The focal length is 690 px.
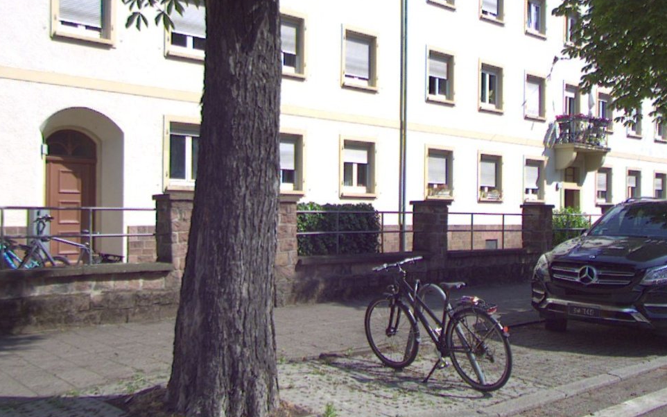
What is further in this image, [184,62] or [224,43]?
[184,62]

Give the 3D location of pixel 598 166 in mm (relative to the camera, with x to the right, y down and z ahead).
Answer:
(10555, -1601, 27901)

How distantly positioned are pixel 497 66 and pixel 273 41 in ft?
68.7

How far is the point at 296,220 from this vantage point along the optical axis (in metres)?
11.2

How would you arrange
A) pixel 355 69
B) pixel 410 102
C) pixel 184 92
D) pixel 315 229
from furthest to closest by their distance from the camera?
pixel 410 102
pixel 355 69
pixel 184 92
pixel 315 229

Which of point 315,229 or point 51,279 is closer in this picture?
point 51,279

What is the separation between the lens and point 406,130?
821 inches

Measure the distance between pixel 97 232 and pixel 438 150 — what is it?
1520 centimetres

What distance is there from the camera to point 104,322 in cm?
832

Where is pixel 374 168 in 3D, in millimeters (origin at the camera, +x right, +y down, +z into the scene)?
(1187, -1136, 20129)

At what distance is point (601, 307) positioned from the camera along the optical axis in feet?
26.2

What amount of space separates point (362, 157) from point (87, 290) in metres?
12.6

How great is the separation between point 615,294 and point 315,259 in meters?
4.43

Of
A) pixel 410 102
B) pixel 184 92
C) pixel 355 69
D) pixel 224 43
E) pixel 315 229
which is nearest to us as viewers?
pixel 224 43

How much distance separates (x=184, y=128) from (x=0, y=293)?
8.90m

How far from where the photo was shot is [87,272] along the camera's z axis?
8269 millimetres

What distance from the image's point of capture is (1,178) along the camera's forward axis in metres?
13.3

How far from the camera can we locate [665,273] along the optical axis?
781 cm

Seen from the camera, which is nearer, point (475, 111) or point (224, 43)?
point (224, 43)

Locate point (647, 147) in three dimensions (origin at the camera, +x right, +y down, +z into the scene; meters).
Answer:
(14.23, -2.67, 31.71)

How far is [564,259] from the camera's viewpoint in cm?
847

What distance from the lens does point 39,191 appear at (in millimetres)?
13862

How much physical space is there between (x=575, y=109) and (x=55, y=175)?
20891 mm
